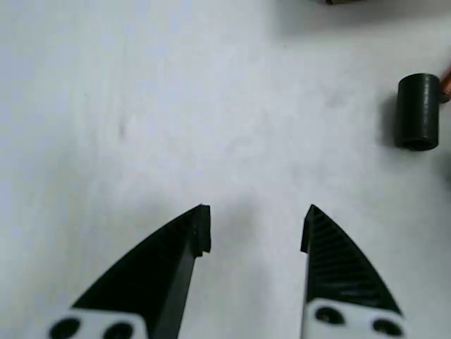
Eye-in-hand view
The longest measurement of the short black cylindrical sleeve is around 4cm.
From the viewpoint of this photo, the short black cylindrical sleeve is 15cm away.
